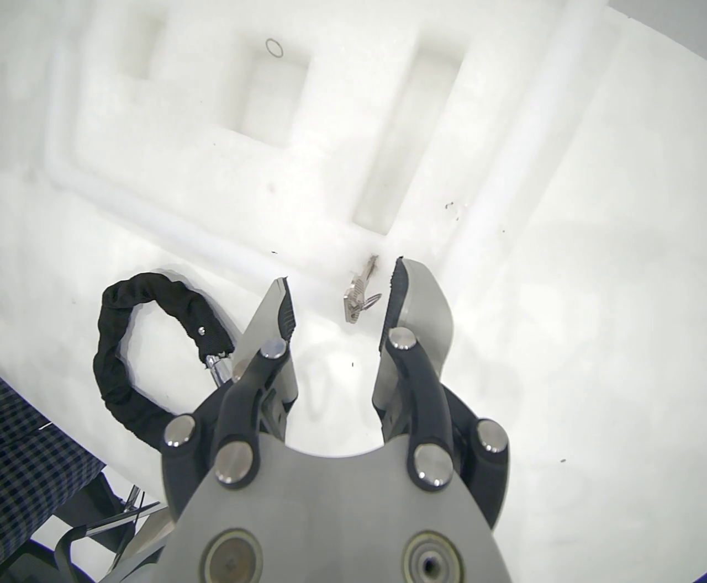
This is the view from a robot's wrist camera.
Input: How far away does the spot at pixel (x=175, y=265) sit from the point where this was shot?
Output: Approximately 9.0 inches.
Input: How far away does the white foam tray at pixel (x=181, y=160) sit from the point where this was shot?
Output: Approximately 6.4 inches.
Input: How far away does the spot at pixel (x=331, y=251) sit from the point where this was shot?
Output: Approximately 6.2 inches.
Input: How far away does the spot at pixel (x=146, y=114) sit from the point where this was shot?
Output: Approximately 6.3 inches.
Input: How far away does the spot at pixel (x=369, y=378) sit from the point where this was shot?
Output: Approximately 8.2 inches.
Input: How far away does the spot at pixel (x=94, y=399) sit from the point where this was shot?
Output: Approximately 11.9 inches.
